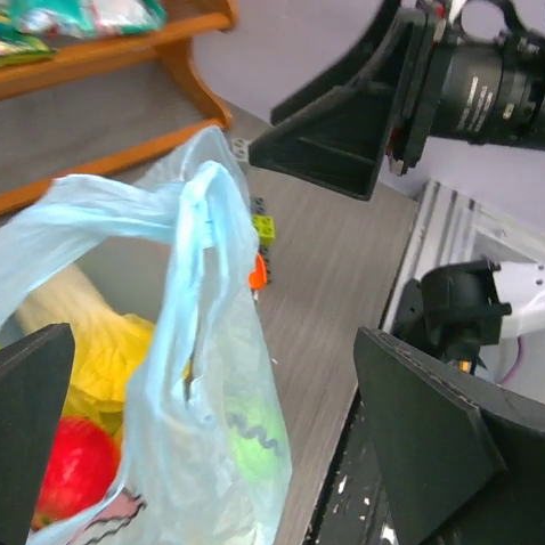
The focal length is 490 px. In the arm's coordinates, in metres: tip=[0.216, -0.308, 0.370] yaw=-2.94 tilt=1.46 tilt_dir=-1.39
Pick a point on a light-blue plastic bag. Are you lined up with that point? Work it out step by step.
Light-blue plastic bag: at (195, 495)
Spot straight below the gripper: (173, 423)
Offset right in the picture ≈ 0.020 m
Offset up in the picture ≈ -0.020 m
Picture right, in the arm's axes = (cos(yaw), sin(yaw)) = (cos(-2.94), sin(-2.94)) = (-0.980, -0.200)
Picture up, in the arm's axes = (-sin(yaw), cos(yaw)) = (0.200, -0.980)
Move = offset right × picture right + offset up × picture up = 0.020 × (-0.980, -0.200) + (-0.020) × (0.200, -0.980) = (-0.024, 0.016) m
New position = tip + move = (0.216, -0.308) + (-0.024, 0.016) = (0.192, -0.292) m
Length of the move = √((-0.024)² + 0.016²) = 0.029 m
Lined up (within 0.02 m)? 0.029 ≥ 0.02, so no
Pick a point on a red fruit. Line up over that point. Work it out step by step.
Red fruit: at (84, 455)
Spot straight below the gripper: (173, 423)
Offset right in the picture ≈ -0.046 m
Offset up in the picture ≈ 0.021 m, after correcting for the viewing angle (in raw pixels, the point is below the landing spot)
Picture right, in the arm's axes = (cos(yaw), sin(yaw)) = (cos(-2.94), sin(-2.94)) = (-0.980, -0.200)
Picture up, in the arm's axes = (-sin(yaw), cos(yaw)) = (0.200, -0.980)
Move = offset right × picture right + offset up × picture up = -0.046 × (-0.980, -0.200) + 0.021 × (0.200, -0.980) = (0.049, -0.011) m
New position = tip + move = (0.216, -0.308) + (0.049, -0.011) = (0.265, -0.319) m
Length of the move = √(0.049² + (-0.011)²) = 0.050 m
Lined up already (within 0.02 m)? 0.050 ≥ 0.02, so no
